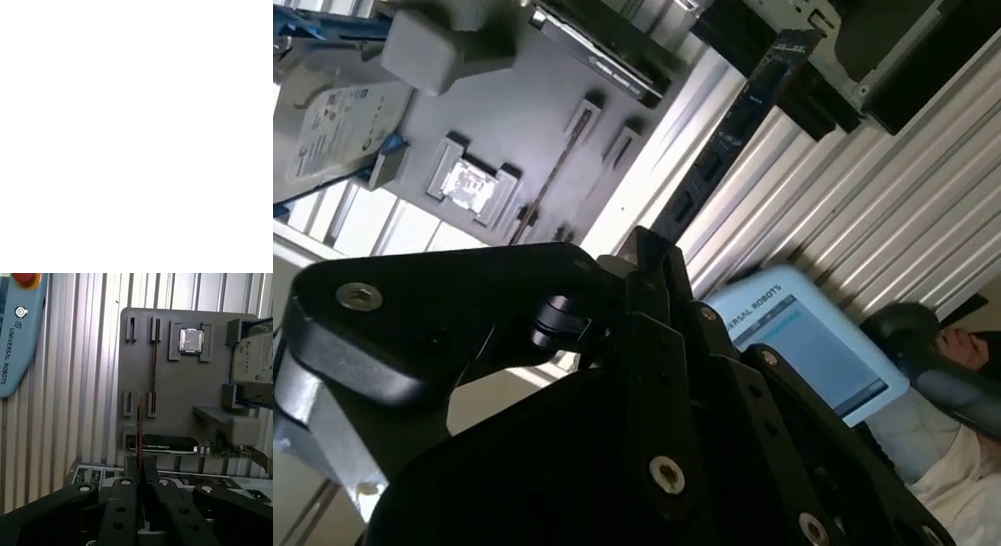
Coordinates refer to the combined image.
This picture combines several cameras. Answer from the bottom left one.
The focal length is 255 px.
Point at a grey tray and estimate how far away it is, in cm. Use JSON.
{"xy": [171, 399], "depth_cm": 38.8}
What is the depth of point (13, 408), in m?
0.39
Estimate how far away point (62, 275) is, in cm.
37.5
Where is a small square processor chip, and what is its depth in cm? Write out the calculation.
Position in the image: (191, 340)
Edge pixels: (191, 328), (191, 353)
Size in the image = 353 − 328 = 25 px
True size ≈ 3.6 cm
Distance = focal length × true size ÷ size in the image = 255 × 3.6 ÷ 25 = 36.7 cm
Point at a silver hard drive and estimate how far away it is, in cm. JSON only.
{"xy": [264, 356], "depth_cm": 30.3}
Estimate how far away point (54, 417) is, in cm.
39.6
